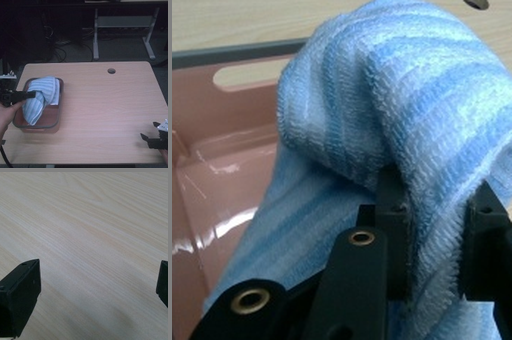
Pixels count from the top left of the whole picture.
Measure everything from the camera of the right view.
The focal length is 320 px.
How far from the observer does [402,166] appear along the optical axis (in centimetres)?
8.8

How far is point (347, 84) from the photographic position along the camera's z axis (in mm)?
103

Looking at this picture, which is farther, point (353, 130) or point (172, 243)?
point (172, 243)

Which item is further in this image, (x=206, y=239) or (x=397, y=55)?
(x=206, y=239)

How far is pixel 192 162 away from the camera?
0.929 ft

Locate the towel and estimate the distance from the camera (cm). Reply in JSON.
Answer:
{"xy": [433, 138], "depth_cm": 8.3}

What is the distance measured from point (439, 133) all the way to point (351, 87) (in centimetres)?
3.4

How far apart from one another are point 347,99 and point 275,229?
0.058 metres

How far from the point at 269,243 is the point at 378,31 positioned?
0.280ft

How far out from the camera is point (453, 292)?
0.080 metres

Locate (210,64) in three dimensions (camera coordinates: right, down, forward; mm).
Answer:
(-87, -72, 233)

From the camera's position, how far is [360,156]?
0.339 ft

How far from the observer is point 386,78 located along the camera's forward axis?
0.092 metres

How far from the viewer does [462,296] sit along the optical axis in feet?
0.263

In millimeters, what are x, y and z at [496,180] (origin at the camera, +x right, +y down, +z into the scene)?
(53, 4, 104)

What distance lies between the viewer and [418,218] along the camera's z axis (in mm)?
83

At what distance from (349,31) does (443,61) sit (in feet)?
0.113

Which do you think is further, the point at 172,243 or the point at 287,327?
the point at 172,243
